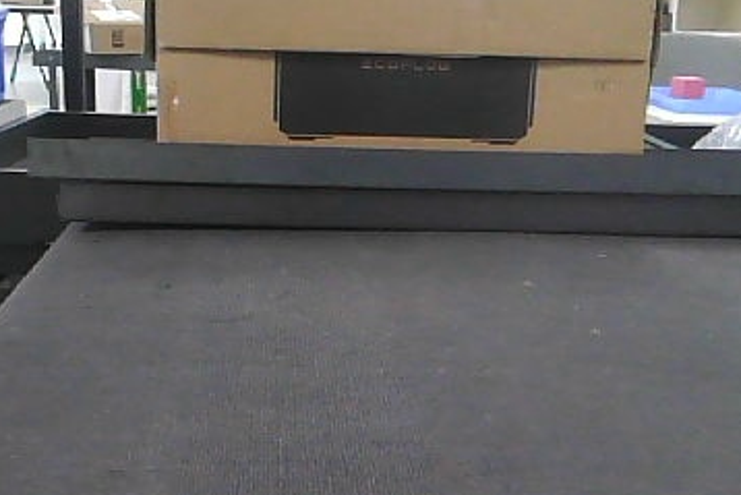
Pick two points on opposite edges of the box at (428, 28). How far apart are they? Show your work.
Physical size ~ 45.3 cm
Edge pixels: (158, 21), (654, 34)
Size in the image = sqrt((654 - 158)**2 + (34 - 21)**2) = 496 px
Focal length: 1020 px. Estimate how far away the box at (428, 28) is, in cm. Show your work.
Depth = focal length * physical size / size in the image = 1020 * 45.3 / 496 = 93.2 cm
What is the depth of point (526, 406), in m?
0.571
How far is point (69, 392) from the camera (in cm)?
58.0
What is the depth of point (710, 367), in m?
0.638
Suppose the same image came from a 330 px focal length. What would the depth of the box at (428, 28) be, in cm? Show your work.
Depth = focal length * physical size / size in the image = 330 * 45.3 / 496 = 30.1 cm
